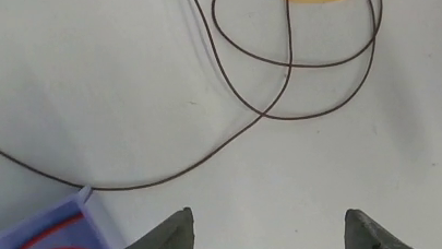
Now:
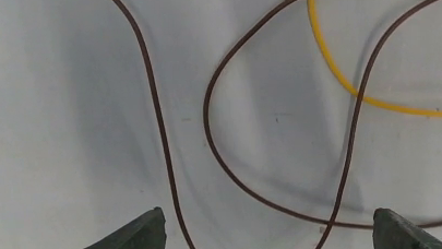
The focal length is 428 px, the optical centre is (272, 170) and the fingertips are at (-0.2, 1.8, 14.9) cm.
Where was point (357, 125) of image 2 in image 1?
[289, 12]
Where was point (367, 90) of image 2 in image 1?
out of view
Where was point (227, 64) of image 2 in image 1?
out of view
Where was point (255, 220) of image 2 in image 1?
[252, 67]
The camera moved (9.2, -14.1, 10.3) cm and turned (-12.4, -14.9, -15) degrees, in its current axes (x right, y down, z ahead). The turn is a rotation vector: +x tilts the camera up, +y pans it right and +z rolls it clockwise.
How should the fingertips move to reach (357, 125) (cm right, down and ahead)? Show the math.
Same point in image 1: (289, 12)
Lens distortion: small
With the camera's turn undone = (289, 12) rotated by (12.4, 14.9, 15) degrees = (475, -90)
Disparity in y = -90 - 125 = -215 px
Pixels from centre = -90 - 170 = -260 px
Depth = (focal length * move down - pixels from centre * move ahead) / disparity = (428 * (-14.1) - (-260) * 10.3) / (-215) = (-6034.8 - (-2678)) / (-215) = -3356.8 / (-215) = 15.6 cm
Right of the camera = (x - centre x) * depth / focal length = (357 - 272) * 15.6 / 428 = 3.1 cm
Down from the camera = (y - centre y) * depth / focal length = (125 - 170) * 15.6 / 428 = -1.6 cm
Offset = (right, down, depth) - fingertips = (3.1, -1.6, 15.6) - (-0.2, 1.8, 14.9) = (3.3, -3.4, 0.7) cm
Between the fingers? no
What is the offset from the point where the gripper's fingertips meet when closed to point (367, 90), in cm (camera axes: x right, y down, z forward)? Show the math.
Same point in image 1: out of view, so can't triangulate
Estimated depth ~ 15.2 cm
Right of the camera = (x - centre x) * depth / focal length = (367 - 272) * 15.2 / 428 = 3.4 cm
Down from the camera = (y - centre y) * depth / focal length = (90 - 170) * 15.2 / 428 = -2.8 cm
Offset = (right, down, depth) - fingertips = (3.4, -2.8, 15.2) - (-0.2, 1.8, 14.9) = (3.6, -4.6, 0.3) cm
Between the fingers? no
